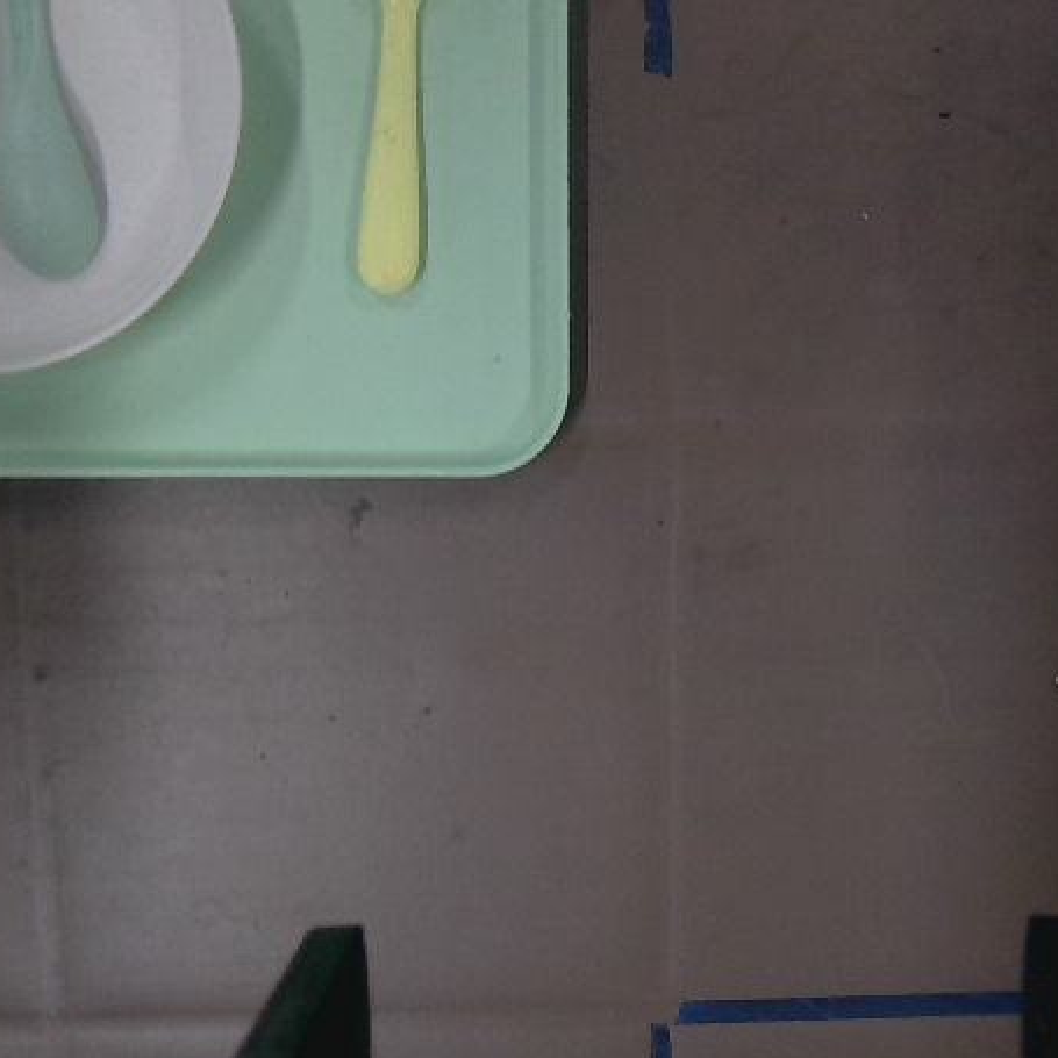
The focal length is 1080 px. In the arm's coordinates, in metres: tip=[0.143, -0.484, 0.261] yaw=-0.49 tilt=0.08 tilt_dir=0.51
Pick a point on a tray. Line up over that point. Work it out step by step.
Tray: at (270, 366)
Going straight down, the gripper lands at: (619, 680)
Gap right in the image ≈ -0.128 m
Gap up in the image ≈ 0.125 m
Image right, in the arm's axes = (cos(yaw), sin(yaw)) = (cos(-0.49), sin(-0.49)) = (0.882, -0.471)
Image up, in the arm's axes = (-sin(yaw), cos(yaw)) = (0.471, 0.882)
Move = gap right × image right + gap up × image up = -0.128 × (0.882, -0.471) + 0.125 × (0.471, 0.882) = (-0.054, 0.171) m
New position = tip + move = (0.143, -0.484) + (-0.054, 0.171) = (0.089, -0.313) m
Length of the move = √((-0.054)² + 0.171²) = 0.179 m
Already lined up (within 0.02 m)? 0.179 ≥ 0.02, so no
